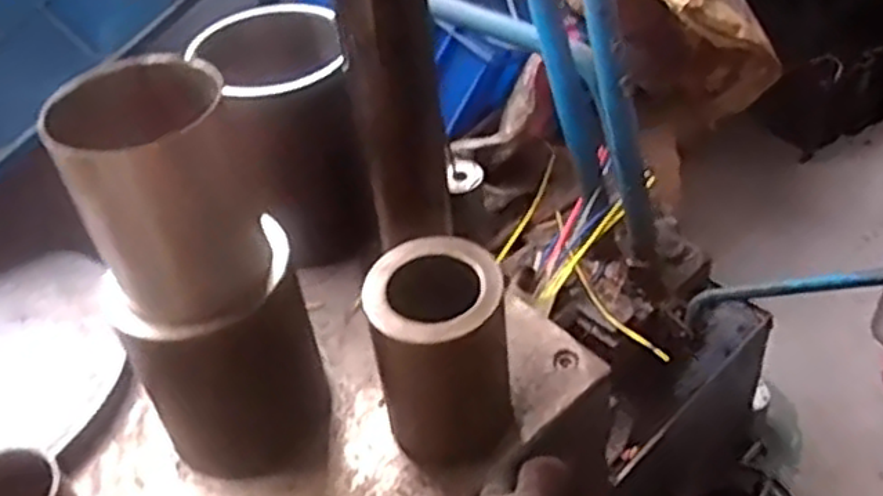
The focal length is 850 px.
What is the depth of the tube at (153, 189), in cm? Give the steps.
Edge pixels: (105, 64), (230, 315)
Actual size ~ 16.5 cm
Apparent size = sqrt((230 - 105)**2 + (315 - 64)**2) = 280 px
Distance = focal length * actual size / apparent size = 850 * 16.5 / 280 = 50.1 cm
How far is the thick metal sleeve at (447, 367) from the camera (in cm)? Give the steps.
Edge pixels: (428, 237), (445, 470)
Actual size ~ 15.8 cm
Apparent size = sqrt((445 - 428)**2 + (470 - 237)**2) = 234 px
Distance = focal length * actual size / apparent size = 850 * 15.8 / 234 = 57.4 cm
